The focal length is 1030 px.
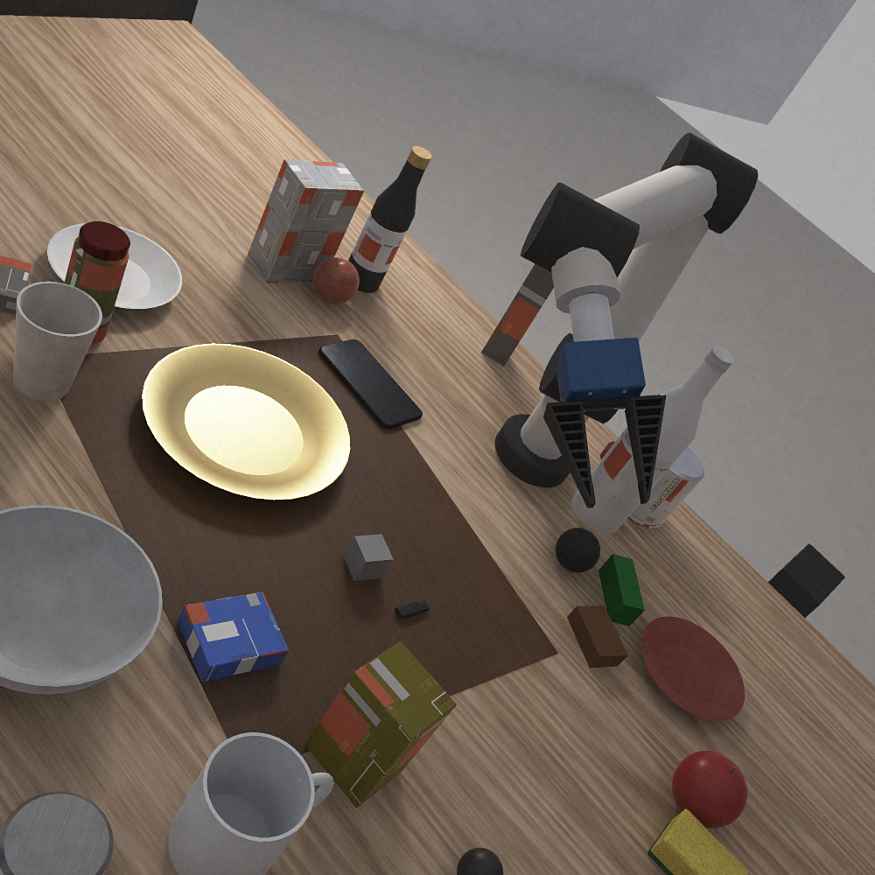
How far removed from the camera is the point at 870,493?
3.491 meters

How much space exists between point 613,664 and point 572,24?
4.385 meters

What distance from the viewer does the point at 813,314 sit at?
14.311 feet

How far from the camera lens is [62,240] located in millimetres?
1305

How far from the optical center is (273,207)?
1.423 meters

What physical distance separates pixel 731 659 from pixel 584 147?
3644mm

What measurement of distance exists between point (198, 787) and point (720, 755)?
0.579 metres

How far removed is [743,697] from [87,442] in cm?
83.0

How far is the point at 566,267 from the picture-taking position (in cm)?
103.6

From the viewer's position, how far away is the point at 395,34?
14.921ft

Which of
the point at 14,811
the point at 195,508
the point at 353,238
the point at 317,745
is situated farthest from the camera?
the point at 353,238

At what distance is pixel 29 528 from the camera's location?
3.125ft

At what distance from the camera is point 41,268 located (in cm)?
128.1

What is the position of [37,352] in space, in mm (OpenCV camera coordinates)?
(-419, -89, 1073)

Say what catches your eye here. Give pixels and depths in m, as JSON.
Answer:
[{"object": "plate", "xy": [246, 421], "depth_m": 1.239}]

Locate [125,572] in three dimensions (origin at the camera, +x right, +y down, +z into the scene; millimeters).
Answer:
(-295, 128, 971)

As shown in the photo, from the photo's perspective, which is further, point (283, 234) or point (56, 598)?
point (283, 234)
